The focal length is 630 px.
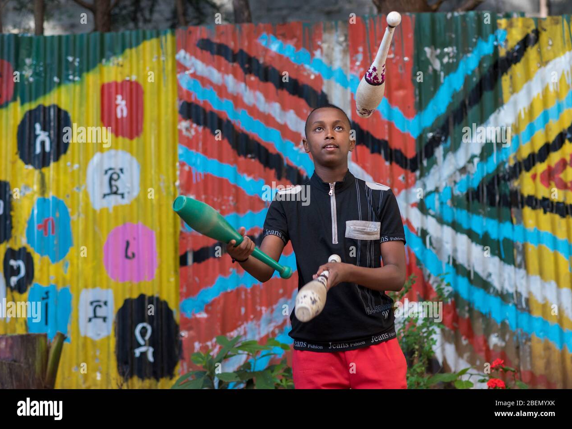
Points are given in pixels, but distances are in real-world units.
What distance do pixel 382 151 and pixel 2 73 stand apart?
3.26 metres

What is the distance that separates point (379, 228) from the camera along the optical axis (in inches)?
91.7

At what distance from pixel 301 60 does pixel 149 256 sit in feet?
6.68

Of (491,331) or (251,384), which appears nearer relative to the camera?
(251,384)

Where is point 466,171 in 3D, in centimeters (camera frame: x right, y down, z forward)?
(146, -35, 507)

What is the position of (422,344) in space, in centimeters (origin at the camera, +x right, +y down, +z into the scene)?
(101, 96, 466)

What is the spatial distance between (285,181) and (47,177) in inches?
78.0

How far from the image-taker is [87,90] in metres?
5.27

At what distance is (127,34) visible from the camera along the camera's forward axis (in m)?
5.30

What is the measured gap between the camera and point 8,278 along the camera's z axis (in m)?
5.16

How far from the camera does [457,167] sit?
16.6 ft

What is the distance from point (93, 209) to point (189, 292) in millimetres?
1052

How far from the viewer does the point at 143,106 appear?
5.24 m

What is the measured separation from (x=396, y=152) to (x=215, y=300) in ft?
6.19

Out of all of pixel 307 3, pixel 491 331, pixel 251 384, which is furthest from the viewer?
pixel 307 3

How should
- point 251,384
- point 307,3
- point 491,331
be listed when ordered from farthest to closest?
point 307,3 → point 491,331 → point 251,384

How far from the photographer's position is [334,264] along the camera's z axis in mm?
1978

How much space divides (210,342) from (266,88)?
211cm

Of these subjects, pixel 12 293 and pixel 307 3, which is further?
pixel 307 3

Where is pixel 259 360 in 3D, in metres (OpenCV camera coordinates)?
(-0.21, 1.17, 5.04)

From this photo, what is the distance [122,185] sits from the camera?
5191 millimetres

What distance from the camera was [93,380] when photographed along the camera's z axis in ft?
16.6

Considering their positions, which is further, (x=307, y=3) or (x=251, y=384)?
(x=307, y=3)
